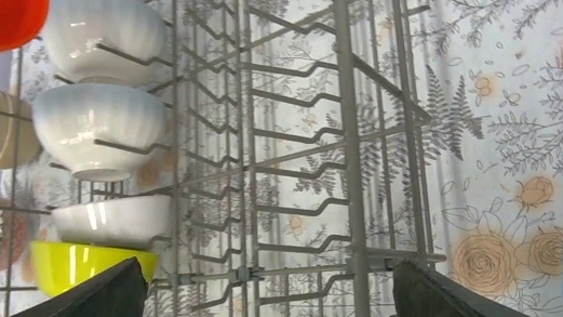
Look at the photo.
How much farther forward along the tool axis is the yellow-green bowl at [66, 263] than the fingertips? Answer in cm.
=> It's 12.4 centimeters.
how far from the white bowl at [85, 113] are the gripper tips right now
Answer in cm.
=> Looks like 29.9 centimeters.
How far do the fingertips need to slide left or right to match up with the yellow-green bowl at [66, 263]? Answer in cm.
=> For the yellow-green bowl at [66, 263]: 16.2 centimeters left.
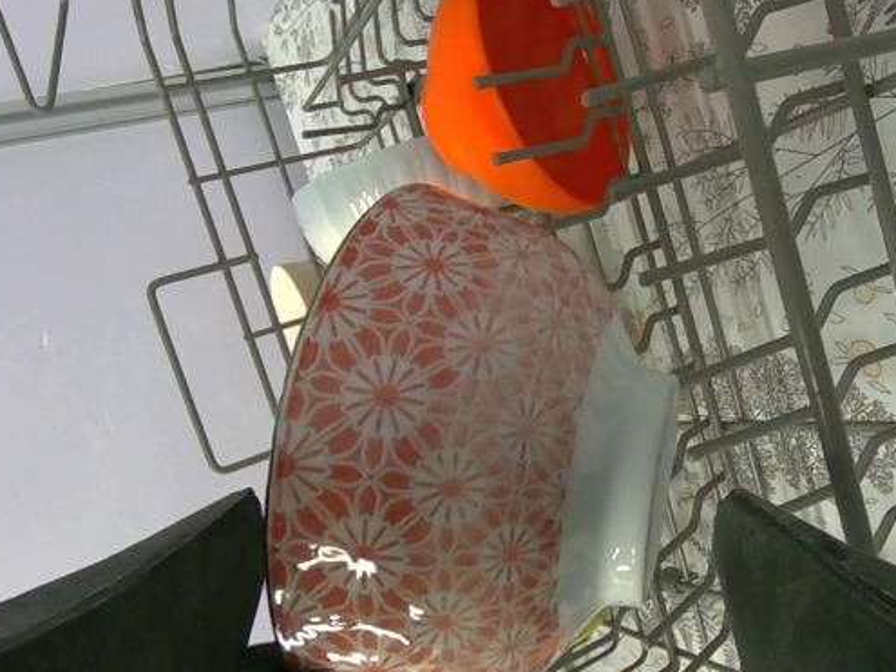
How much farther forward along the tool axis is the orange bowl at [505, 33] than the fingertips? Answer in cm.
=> It's 20.1 centimeters.
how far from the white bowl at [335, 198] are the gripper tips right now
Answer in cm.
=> Looks like 25.6 centimeters.
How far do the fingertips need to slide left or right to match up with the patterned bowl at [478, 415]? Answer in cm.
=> For the patterned bowl at [478, 415]: 0.2 centimeters left.
